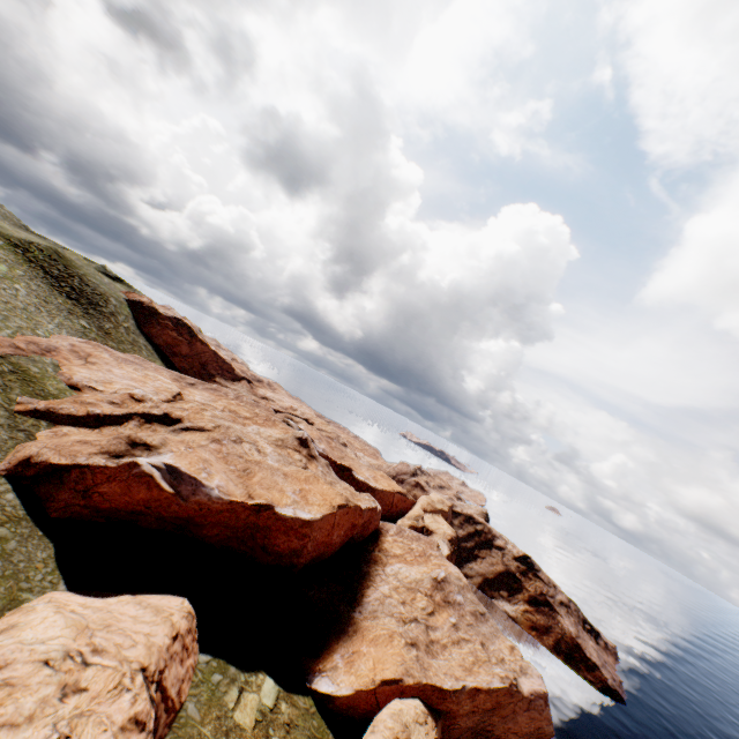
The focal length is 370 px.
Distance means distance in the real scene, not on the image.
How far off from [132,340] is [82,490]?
128 feet

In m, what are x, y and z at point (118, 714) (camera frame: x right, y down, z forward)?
(-10.42, 14.30, 15.33)

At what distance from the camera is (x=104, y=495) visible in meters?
25.5

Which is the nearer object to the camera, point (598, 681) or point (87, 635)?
point (87, 635)

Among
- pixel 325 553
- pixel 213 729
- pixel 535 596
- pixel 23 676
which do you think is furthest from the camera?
pixel 535 596

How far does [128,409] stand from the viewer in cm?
3597

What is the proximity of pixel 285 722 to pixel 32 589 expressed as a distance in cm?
1776

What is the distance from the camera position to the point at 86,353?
42.9m

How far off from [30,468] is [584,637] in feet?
259

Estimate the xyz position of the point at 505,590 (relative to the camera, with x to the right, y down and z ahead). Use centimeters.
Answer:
(2442, 3980, 6650)

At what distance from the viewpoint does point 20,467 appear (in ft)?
81.4

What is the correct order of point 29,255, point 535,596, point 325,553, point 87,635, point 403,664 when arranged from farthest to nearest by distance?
1. point 535,596
2. point 29,255
3. point 325,553
4. point 403,664
5. point 87,635

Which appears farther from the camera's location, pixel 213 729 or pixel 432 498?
pixel 432 498

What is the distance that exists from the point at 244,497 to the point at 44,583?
1363cm

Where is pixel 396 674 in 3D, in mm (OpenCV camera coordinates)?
(2148, 24177, 29250)

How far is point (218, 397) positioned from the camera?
57562mm

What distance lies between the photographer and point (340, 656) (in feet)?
102

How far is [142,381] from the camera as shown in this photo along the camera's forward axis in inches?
1759

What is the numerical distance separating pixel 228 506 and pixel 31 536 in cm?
1173

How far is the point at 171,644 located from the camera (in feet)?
68.8

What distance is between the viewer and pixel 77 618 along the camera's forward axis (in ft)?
61.4

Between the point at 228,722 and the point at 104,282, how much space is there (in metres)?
66.5

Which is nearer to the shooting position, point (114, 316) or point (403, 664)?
point (403, 664)
